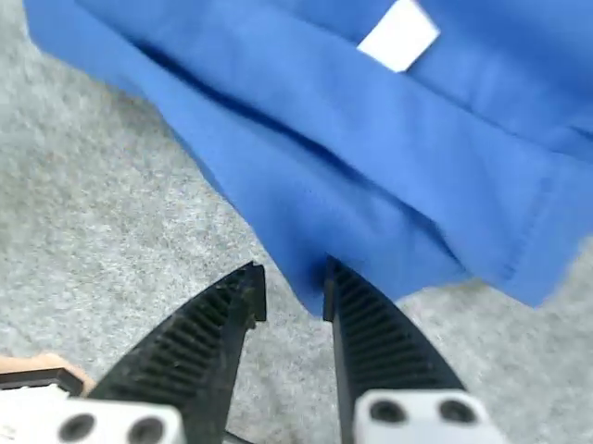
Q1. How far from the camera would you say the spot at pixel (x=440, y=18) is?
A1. 12.8 centimetres

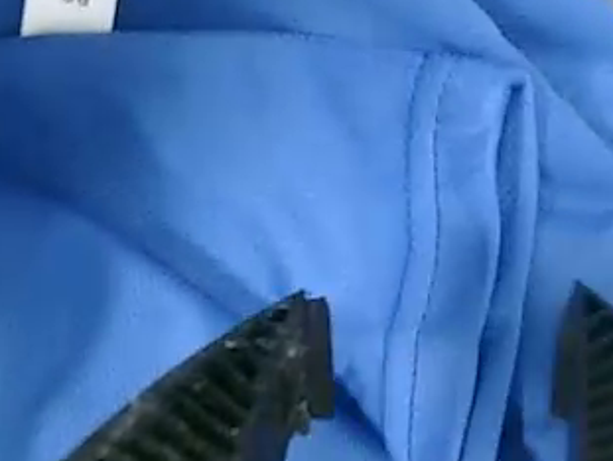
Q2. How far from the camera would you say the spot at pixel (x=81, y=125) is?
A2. 17.1 centimetres

